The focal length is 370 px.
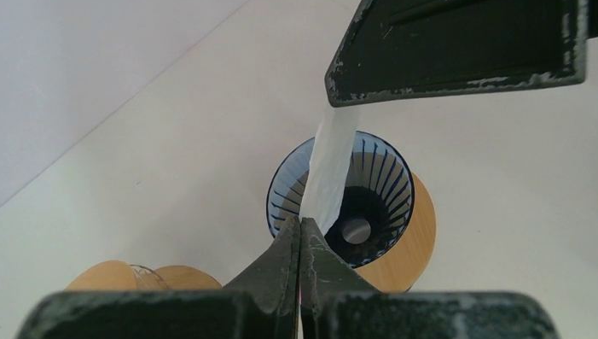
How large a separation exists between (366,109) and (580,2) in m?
0.422

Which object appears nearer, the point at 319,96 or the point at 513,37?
the point at 513,37

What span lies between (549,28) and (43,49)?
0.642 m

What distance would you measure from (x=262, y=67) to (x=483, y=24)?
52.9 cm

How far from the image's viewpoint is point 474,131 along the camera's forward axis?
431 millimetres

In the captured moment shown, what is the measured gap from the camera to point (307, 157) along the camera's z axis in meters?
0.258

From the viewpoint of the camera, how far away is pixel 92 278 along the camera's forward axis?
0.826ft

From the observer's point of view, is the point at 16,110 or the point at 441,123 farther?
the point at 16,110

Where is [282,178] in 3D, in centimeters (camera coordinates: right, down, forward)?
(-1.1, 0.6, 25.4)

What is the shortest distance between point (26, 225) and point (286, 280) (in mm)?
678

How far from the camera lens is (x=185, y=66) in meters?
0.656

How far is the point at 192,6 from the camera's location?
2.069 ft

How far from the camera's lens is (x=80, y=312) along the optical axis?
32mm

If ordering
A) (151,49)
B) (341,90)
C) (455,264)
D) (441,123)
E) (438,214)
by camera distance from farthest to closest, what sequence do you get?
(151,49), (441,123), (438,214), (455,264), (341,90)

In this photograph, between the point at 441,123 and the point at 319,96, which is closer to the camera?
the point at 441,123

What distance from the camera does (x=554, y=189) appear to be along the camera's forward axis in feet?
1.226

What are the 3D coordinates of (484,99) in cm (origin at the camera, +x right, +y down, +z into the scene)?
(22.7, -8.6, 44.7)

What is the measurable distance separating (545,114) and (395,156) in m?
0.290

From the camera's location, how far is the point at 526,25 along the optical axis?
85 mm

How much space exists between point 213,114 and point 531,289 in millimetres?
474

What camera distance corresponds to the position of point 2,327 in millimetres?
514

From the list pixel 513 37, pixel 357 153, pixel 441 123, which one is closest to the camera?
pixel 513 37

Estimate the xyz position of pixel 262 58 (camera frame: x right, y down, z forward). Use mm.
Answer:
(-60, -181, 606)
